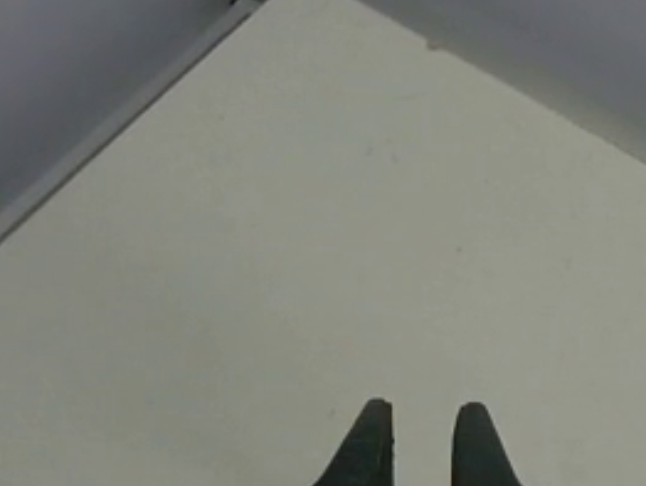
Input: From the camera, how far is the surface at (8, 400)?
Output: About 16.6 inches
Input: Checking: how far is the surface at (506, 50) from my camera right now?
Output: About 21.7 inches
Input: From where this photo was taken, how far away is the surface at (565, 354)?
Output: About 17.3 inches
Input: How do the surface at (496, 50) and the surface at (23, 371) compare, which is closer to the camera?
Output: The surface at (23, 371)
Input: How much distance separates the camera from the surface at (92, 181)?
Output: About 19.1 inches
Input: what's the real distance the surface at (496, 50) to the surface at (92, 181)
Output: About 9.2 inches
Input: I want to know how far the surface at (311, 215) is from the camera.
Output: About 18.8 inches
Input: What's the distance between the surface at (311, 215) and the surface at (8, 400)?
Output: About 6.3 inches
